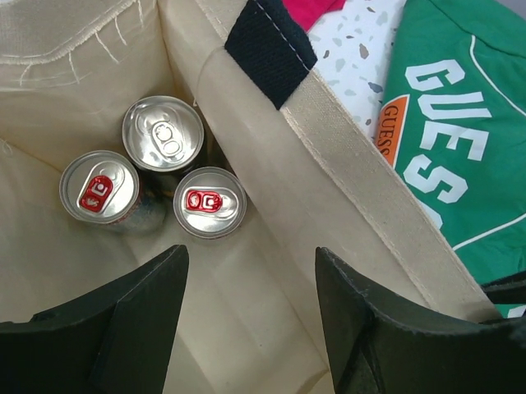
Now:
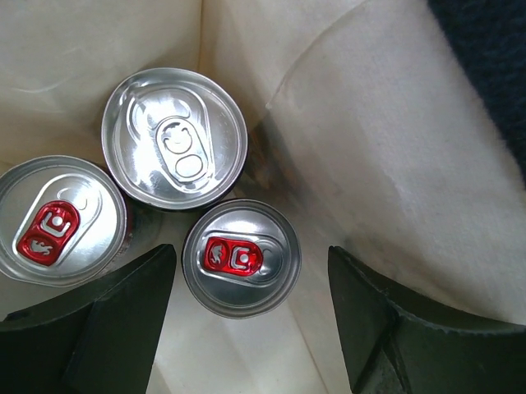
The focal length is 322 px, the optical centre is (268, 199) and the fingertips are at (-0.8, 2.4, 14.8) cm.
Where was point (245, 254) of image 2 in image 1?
[211, 199]
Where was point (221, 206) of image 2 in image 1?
[193, 172]
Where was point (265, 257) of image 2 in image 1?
[224, 201]
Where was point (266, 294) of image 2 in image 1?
[227, 223]
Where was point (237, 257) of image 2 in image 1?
[206, 201]
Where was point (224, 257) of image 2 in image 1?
[198, 202]
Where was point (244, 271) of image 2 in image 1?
[211, 209]
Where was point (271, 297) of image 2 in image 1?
[231, 225]
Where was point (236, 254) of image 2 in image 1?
[205, 199]
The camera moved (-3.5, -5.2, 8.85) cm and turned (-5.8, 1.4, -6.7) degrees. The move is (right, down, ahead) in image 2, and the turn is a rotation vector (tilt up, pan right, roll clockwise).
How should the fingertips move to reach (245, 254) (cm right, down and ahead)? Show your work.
In image 1: (211, 199)
Lens distortion: small
Corrected for the turn = (211, 199) rotated by (5.8, -1.4, 6.7) degrees = (205, 159)
Shift in y = 159 − 254 = -95 px
Pixels from centre = 159 − 199 = -40 px
Depth = (focal length × move down − pixels from centre × move ahead) / shift = (322 × (-5.2) − (-40) × 8.85) / (-95) = (-1674.4 − (-354)) / (-95) = -1320.4 / (-95) = 13.9 cm
Right of the camera = (x − centre x) × depth / focal length = (245 − 268) × 13.9 / 322 = -1.0 cm
Down from the camera = (y − centre y) × depth / focal length = (254 − 199) × 13.9 / 322 = 2.4 cm
Offset = (right, down, depth) − fingertips = (-1.0, 2.4, 13.9) − (-0.8, 2.4, 14.8) = (-0.2, 0.0, -0.9) cm
Between the fingers? yes
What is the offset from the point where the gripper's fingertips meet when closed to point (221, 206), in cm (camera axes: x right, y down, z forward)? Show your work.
In image 1: (193, 172)
Lens distortion: small
Corrected for the turn = (193, 172) rotated by (5.8, -1.4, 6.7) degrees = (189, 129)
Shift in y = 129 − 206 = -77 px
Pixels from centre = 129 − 199 = -70 px
Depth = (focal length × move down − pixels from centre × move ahead) / shift = (322 × (-5.2) − (-70) × 8.85) / (-77) = (-1674.4 − (-619.5)) / (-77) = -1054.9 / (-77) = 13.7 cm
Right of the camera = (x − centre x) × depth / focal length = (221 − 268) × 13.7 / 322 = -2.0 cm
Down from the camera = (y − centre y) × depth / focal length = (206 − 199) × 13.7 / 322 = 0.3 cm
Offset = (right, down, depth) − fingertips = (-2.0, 0.3, 13.7) − (-0.8, 2.4, 14.8) = (-1.2, -2.1, -1.1) cm
Between the fingers? no
